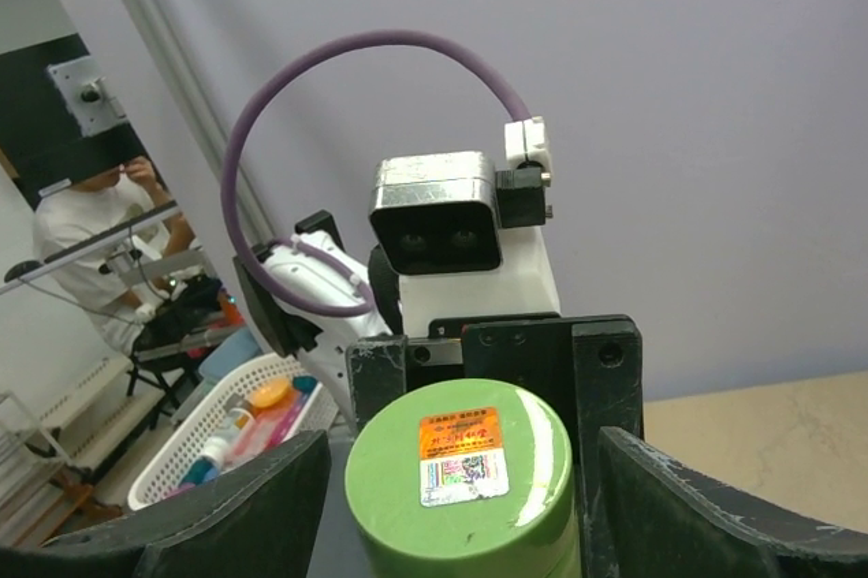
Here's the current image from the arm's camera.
**How far from the camera would you say the green cap is?
[A] 45 cm
[B] 23 cm
[C] 12 cm**
[C] 12 cm

